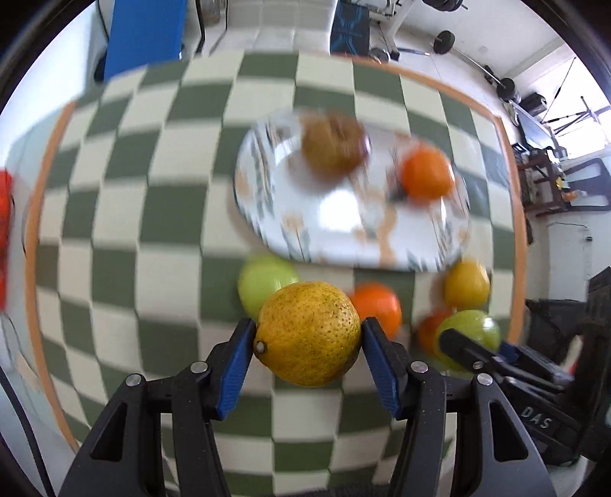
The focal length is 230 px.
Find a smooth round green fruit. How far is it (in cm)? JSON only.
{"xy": [264, 275], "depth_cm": 18.8}
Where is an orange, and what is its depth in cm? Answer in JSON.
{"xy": [372, 299], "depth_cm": 20.4}
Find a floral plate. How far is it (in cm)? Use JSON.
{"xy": [361, 221], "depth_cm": 23.8}
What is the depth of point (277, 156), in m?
0.22
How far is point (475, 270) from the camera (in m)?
0.22
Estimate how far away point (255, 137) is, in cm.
20.6
